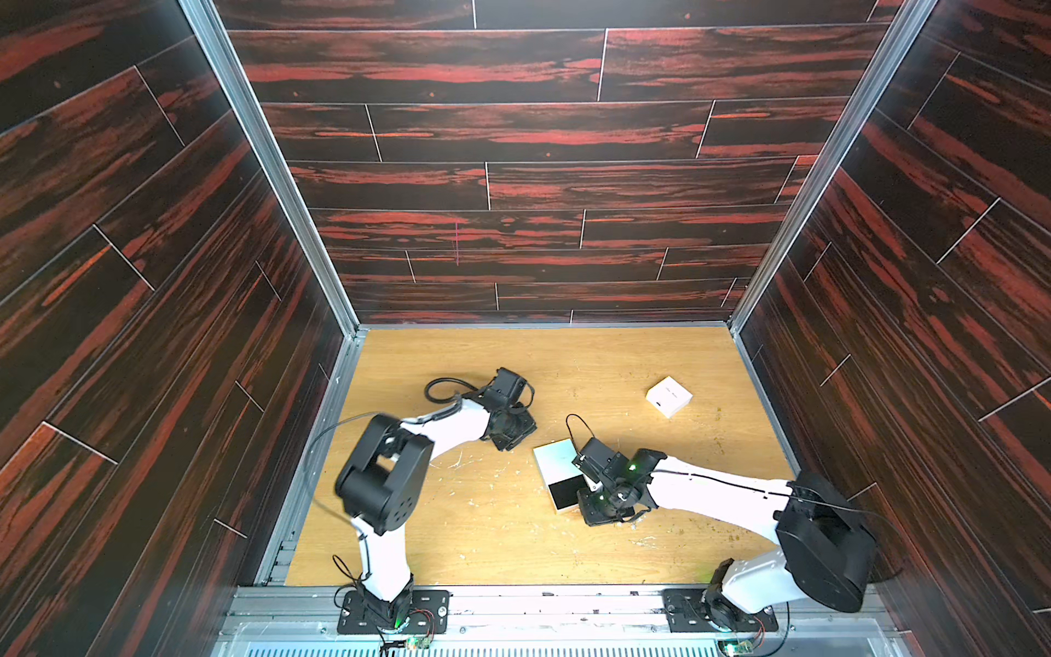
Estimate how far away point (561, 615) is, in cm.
76.7
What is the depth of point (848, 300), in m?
0.82
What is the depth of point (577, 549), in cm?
83.1
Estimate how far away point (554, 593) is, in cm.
78.5
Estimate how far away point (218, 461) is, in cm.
73.5
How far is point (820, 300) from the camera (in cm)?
90.0
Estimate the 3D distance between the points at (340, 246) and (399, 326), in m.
0.29
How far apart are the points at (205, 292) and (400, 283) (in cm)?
48.5
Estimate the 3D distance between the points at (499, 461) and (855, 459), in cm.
74.3
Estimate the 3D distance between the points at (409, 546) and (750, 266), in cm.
110.0
